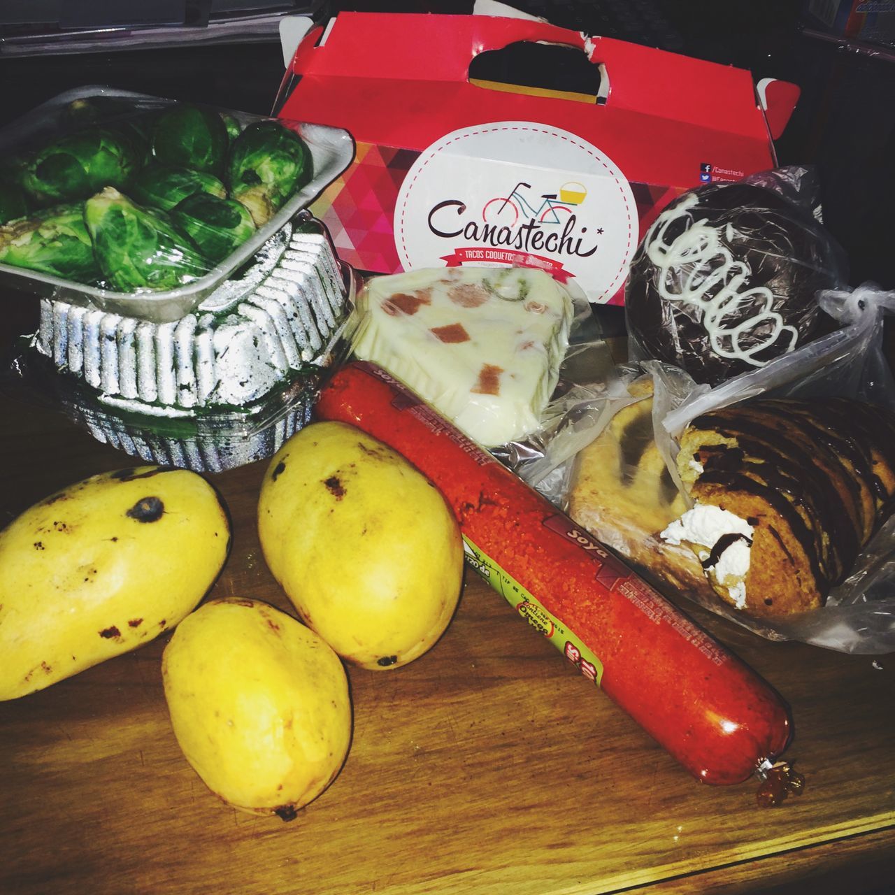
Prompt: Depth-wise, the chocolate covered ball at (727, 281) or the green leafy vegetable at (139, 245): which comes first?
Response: the green leafy vegetable

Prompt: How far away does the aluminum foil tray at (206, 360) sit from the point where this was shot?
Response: about 44.6 cm

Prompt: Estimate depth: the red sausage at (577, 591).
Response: about 43.5 cm

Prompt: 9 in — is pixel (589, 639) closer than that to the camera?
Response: no

